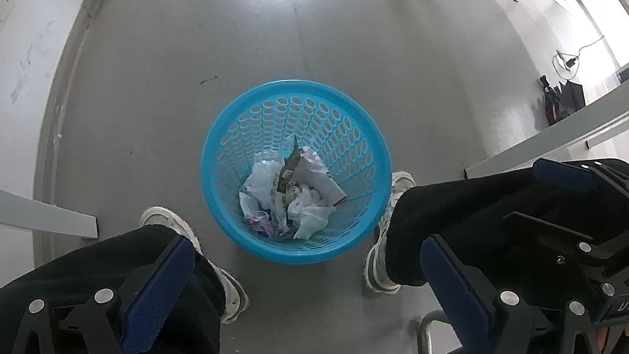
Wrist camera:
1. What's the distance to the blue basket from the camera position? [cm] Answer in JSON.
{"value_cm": 46.2}
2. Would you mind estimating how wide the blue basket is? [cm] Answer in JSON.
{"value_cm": 25.9}
